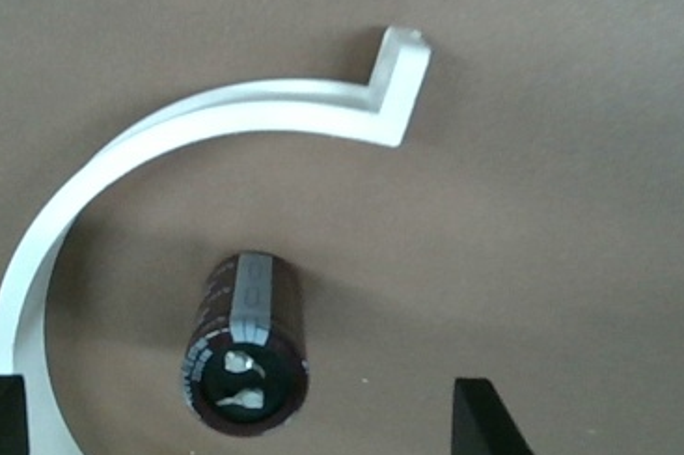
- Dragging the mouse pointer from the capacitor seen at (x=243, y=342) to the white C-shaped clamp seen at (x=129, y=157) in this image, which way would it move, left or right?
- Left
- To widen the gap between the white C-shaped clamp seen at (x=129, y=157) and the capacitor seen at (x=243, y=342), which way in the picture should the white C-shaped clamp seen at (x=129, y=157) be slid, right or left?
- Left
